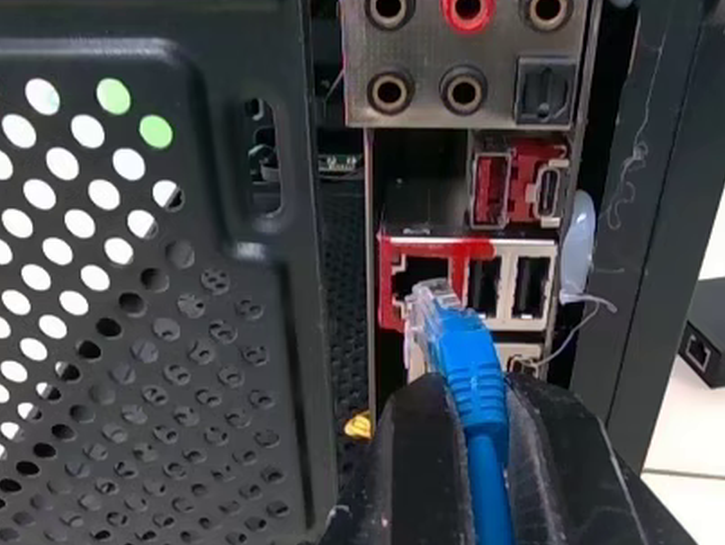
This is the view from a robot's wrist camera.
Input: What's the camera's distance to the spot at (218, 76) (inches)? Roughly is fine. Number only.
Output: 4
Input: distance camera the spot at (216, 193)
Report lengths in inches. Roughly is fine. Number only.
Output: 5
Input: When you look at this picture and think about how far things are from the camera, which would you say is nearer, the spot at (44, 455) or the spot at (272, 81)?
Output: spot at (272, 81)
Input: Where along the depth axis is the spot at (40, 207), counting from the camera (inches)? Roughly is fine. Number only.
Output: 5
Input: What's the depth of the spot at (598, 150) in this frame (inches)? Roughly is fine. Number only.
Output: 5
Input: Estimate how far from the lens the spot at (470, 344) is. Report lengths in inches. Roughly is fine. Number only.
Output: 4
